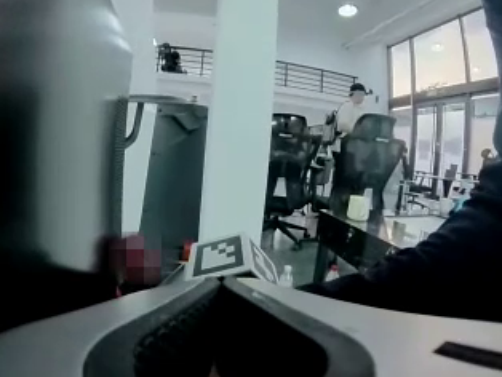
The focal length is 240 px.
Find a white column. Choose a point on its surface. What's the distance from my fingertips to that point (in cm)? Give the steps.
Where the fingertips would meet: pixel (233, 270), depth ≈ 11.0 cm
White column: pixel (243, 61), depth ≈ 81.9 cm
Forward = object depth - fingertip depth = 81.9 - 11.0 = 70.9 cm
Right of the fingertips ≈ 8.8 cm
Down from the fingertips ≈ -40.5 cm
Straight-line distance = sqrt(forward^2 + right^2 + down^2) = sqrt(70.9^2 + 8.8^2 + (-40.5)^2) = 82.1 cm
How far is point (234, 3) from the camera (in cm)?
80.0
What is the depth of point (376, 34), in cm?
603.3
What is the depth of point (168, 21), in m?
6.440
